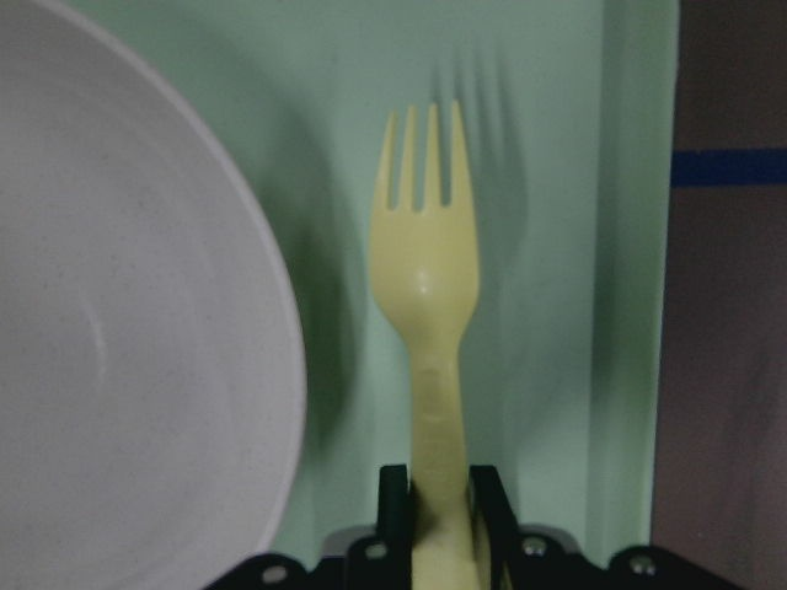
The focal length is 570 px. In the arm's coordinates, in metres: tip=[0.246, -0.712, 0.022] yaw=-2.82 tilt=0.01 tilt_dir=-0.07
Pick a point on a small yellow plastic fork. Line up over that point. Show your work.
Small yellow plastic fork: pixel (427, 283)
Where the gripper would land: (438, 502)
Offset right in the image ≈ -0.003 m
Offset up in the image ≈ 0.062 m
Image right, in the arm's axes = (cos(yaw), sin(yaw)) = (cos(-2.82), sin(-2.82)) = (-0.949, -0.316)
Image up, in the arm's axes = (-sin(yaw), cos(yaw)) = (0.316, -0.949)
Move = offset right * image right + offset up * image up = -0.003 * (-0.949, -0.316) + 0.062 * (0.316, -0.949) = (0.022, -0.058) m
Goal = tip + move = (0.246, -0.712) + (0.022, -0.058) = (0.268, -0.770) m
Distance to move = sqrt(0.022^2 + (-0.058)^2) = 0.062 m
Lined up to begin with (within 0.02 m)? 0.062 >= 0.02, so no
